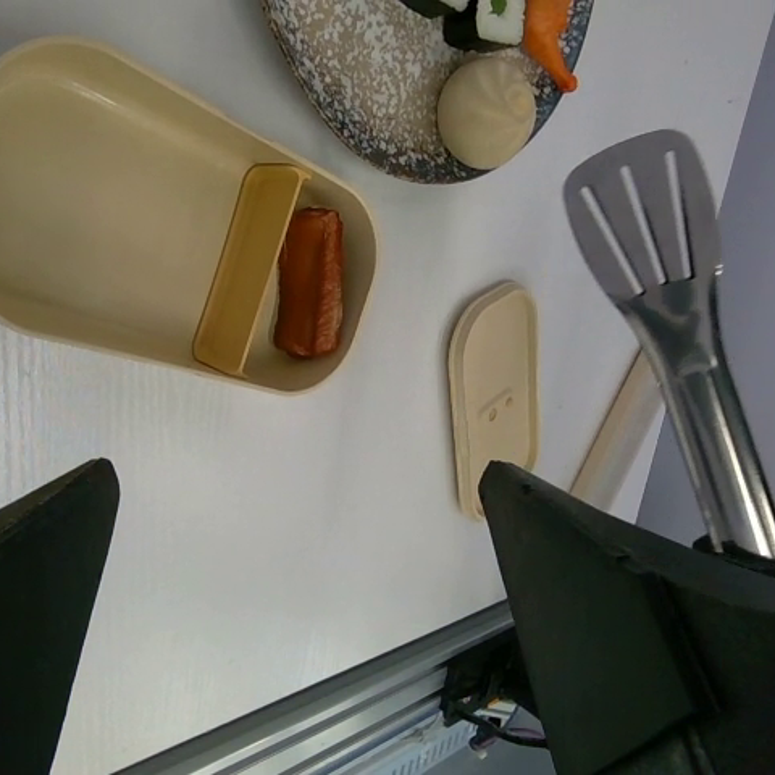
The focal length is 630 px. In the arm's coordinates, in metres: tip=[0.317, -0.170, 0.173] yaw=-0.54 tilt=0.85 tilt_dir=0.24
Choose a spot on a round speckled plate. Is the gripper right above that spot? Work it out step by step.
Round speckled plate: pixel (370, 63)
Going straight down, the gripper lands at: (67, 346)
Gap right in the picture ≈ 0.162 m
Gap up in the picture ≈ 0.127 m
Picture right, in the arm's axes = (cos(yaw), sin(yaw)) = (cos(-0.54), sin(-0.54)) = (0.858, -0.514)
Picture up, in the arm's axes = (-sin(yaw), cos(yaw)) = (0.514, 0.858)
Move = gap right × picture right + gap up × picture up = 0.162 × (0.858, -0.514) + 0.127 × (0.514, 0.858) = (0.204, 0.026) m
Goal = tip + move = (0.317, -0.170) + (0.204, 0.026) = (0.521, -0.144) m
Distance to move = √(0.204² + 0.026²) = 0.206 m
Lined up (within 0.02 m)? 0.206 ≥ 0.02, so no
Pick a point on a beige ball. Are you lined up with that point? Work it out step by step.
Beige ball: pixel (486, 105)
Going straight down, the gripper lands at: (67, 346)
Gap right in the picture ≈ 0.217 m
Gap up in the picture ≈ 0.110 m
Picture right, in the arm's axes = (cos(yaw), sin(yaw)) = (cos(-0.54), sin(-0.54)) = (0.858, -0.514)
Picture up, in the arm's axes = (-sin(yaw), cos(yaw)) = (0.514, 0.858)
Move = gap right × picture right + gap up × picture up = 0.217 × (0.858, -0.514) + 0.110 × (0.514, 0.858) = (0.243, -0.017) m
Goal = tip + move = (0.317, -0.170) + (0.243, -0.017) = (0.560, -0.187) m
Distance to move = √(0.243² + (-0.017)²) = 0.244 m
Lined up (within 0.02 m)? 0.244 ≥ 0.02, so no
